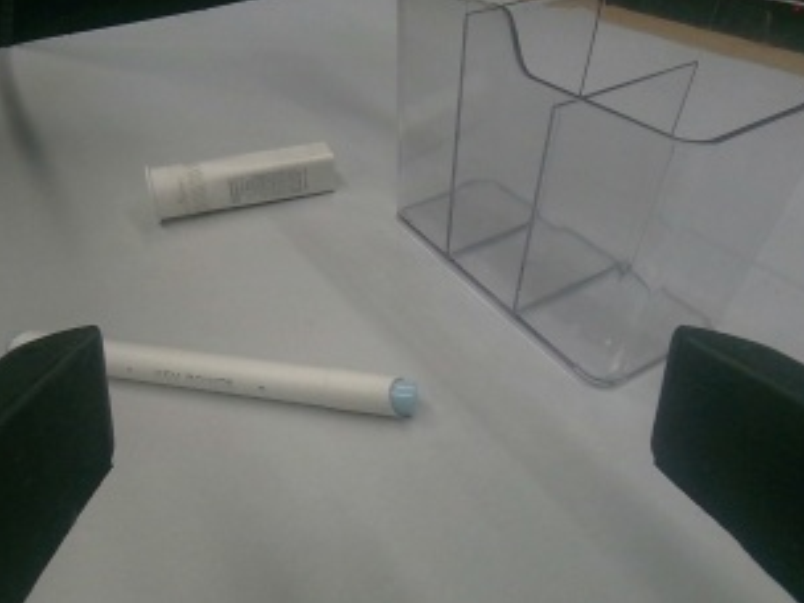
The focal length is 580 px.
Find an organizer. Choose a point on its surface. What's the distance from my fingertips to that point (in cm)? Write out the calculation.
Where the fingertips would meet: pixel (364, 342), depth ≈ 11.2 cm
Organizer: pixel (617, 117), depth ≈ 14.0 cm
Forward = object depth - fingertip depth = 14.0 - 11.2 = 2.8 cm
Right of the fingertips ≈ 6.4 cm
Down from the fingertips ≈ -5.3 cm
Distance = √(forward² + right² + down²) = √(2.8² + 6.4² + (-5.3)²) = 8.8 cm
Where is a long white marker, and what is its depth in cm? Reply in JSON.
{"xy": [342, 390], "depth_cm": 18.0}
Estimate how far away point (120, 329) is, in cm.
22.2
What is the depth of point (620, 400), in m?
0.182
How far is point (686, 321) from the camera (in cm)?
18.2
